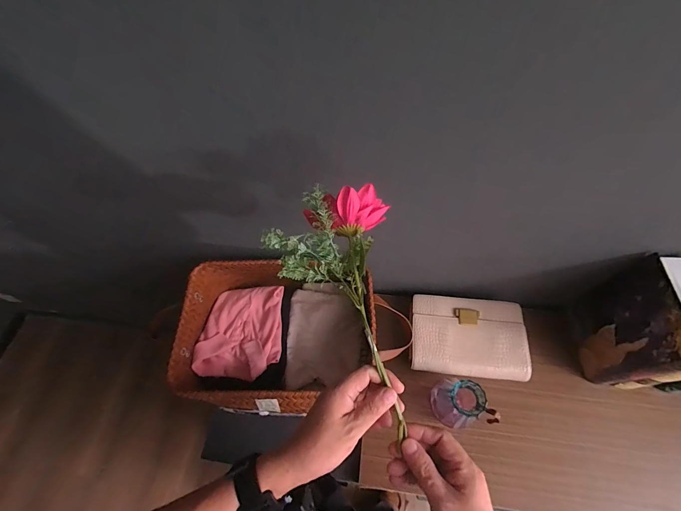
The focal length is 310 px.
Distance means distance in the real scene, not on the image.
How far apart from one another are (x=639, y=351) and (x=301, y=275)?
61.5cm

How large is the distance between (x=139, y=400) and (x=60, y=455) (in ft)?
1.116

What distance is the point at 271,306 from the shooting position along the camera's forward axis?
2.407ft

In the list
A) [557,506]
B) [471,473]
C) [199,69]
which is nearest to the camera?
[471,473]

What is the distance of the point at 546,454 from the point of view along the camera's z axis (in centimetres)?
62.8

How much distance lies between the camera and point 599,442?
0.636m

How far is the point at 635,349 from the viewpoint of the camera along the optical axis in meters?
0.558

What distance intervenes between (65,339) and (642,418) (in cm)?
185.3

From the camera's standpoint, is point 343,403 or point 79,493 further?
point 79,493

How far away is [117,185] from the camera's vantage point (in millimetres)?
628

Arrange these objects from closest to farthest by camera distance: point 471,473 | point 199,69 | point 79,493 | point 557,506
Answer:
point 471,473 → point 199,69 → point 557,506 → point 79,493

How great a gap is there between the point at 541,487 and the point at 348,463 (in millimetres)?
372

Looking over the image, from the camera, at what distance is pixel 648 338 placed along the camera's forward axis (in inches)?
21.10

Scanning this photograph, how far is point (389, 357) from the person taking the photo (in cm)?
60.8

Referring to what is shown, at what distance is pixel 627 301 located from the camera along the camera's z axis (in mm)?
577

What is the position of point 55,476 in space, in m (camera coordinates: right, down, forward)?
(-1.105, 0.859, 1.219)

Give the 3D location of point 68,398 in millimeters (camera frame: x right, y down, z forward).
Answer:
(-1114, 587, 1286)

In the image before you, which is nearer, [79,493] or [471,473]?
[471,473]

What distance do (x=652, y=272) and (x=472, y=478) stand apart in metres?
0.493

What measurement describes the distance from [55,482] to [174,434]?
0.525 metres

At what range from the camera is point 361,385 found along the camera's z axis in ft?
1.099

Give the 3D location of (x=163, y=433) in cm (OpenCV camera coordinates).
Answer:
(-66.6, 67.1, 118.2)

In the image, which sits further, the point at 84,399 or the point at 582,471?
the point at 84,399
